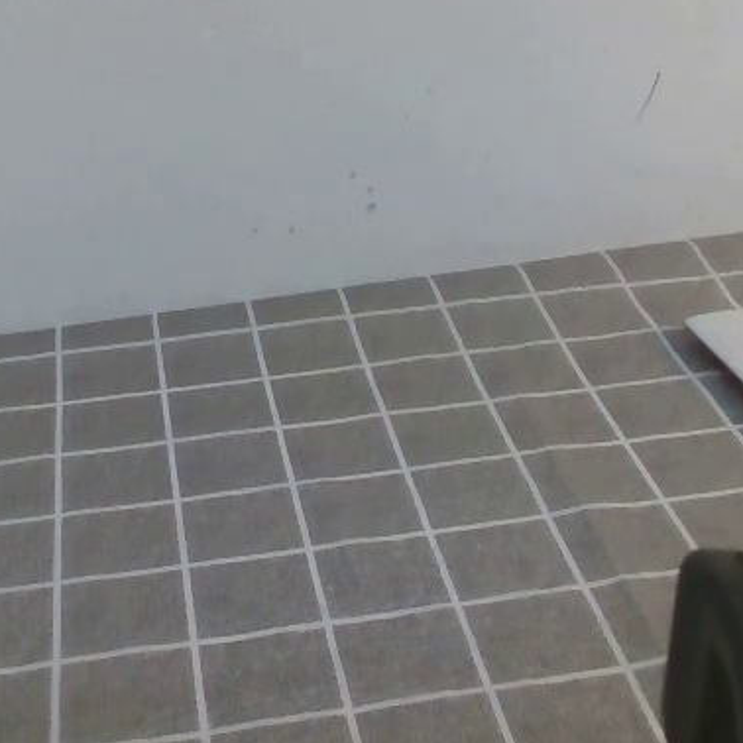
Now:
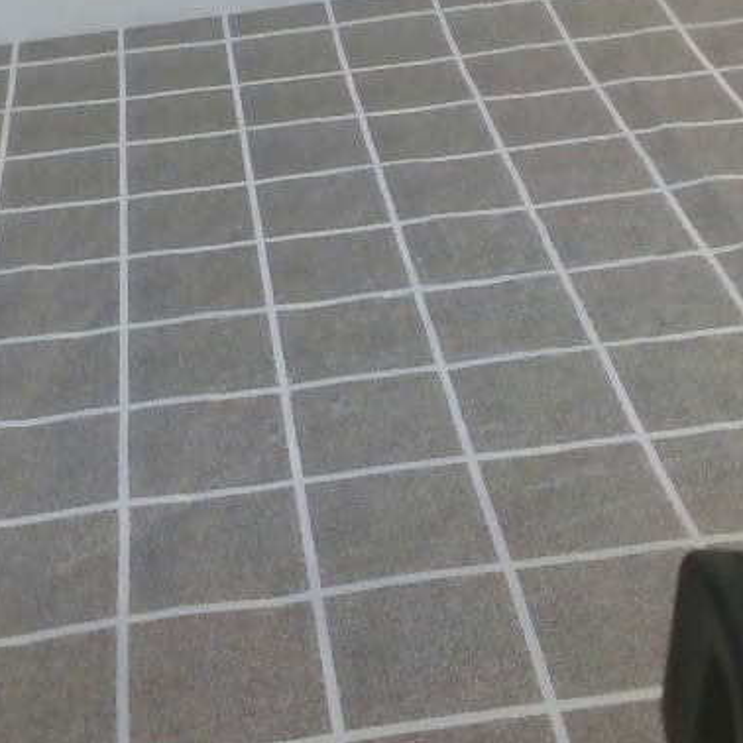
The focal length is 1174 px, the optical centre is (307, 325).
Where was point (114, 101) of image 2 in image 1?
[51, 405]
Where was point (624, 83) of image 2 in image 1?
[512, 399]
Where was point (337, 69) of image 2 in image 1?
[256, 376]
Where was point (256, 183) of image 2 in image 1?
[181, 501]
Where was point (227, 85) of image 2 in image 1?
[155, 390]
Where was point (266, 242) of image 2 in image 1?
[189, 567]
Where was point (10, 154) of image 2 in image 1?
out of view
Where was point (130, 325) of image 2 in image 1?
[61, 659]
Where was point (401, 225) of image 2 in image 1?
[313, 549]
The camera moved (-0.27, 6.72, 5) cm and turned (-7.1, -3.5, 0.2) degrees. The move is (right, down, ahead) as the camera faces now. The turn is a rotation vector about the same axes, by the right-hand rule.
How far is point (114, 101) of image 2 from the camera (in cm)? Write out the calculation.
Same point in image 1: (51, 405)
Lens distortion: small
Without the rotation = (51, 405) rotated by (7.1, 3.5, -0.2) degrees = (126, 260)
Parallax in y = 260 - 101 = 159 px
Pixels from centre = 260 - 325 = -65 px
Depth = (focal length * move down - pixels from centre * move ahead) / parallax = (1174 * 6.72 - (-65) * 5) / 159 = (7889.28 - (-325)) / 159 = 8214.28 / 159 = 51.7 cm
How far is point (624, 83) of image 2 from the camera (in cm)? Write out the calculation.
Same point in image 1: (512, 399)
Lens distortion: small
Without the rotation = (512, 399) rotated by (7.1, 3.5, -0.2) degrees = (587, 252)
Parallax in y = 252 - 83 = 169 px
Pixels from centre = 252 - 325 = -73 px
Depth = (focal length * move down - pixels from centre * move ahead) / parallax = (1174 * 6.72 - (-73) * 5) / 169 = (7889.28 - (-365)) / 169 = 8254.28 / 169 = 48.8 cm
